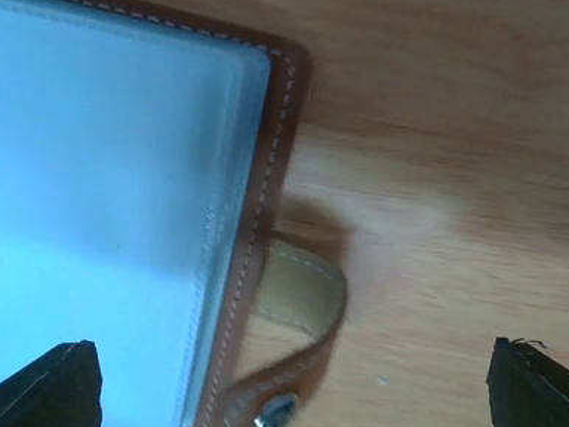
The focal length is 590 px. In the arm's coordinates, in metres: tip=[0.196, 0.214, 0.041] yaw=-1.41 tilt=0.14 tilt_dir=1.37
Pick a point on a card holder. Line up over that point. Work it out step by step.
Card holder: pixel (55, 153)
Going straight down, the gripper lands at: (314, 273)
Offset right in the image ≈ -0.045 m
Offset up in the image ≈ 0.030 m
Image right, in the arm's axes = (cos(yaw), sin(yaw)) = (cos(-1.41), sin(-1.41)) = (0.160, -0.987)
Image up, in the arm's axes = (-sin(yaw), cos(yaw)) = (0.987, 0.160)
Move = offset right · image right + offset up · image up = -0.045 · (0.160, -0.987) + 0.030 · (0.987, 0.160) = (0.022, 0.049) m
Target = tip + move = (0.196, 0.214) + (0.022, 0.049) = (0.218, 0.263) m
Distance to move = √(0.022² + 0.049²) = 0.054 m
Lined up before moving (within 0.02 m)? 0.054 ≥ 0.02, so no
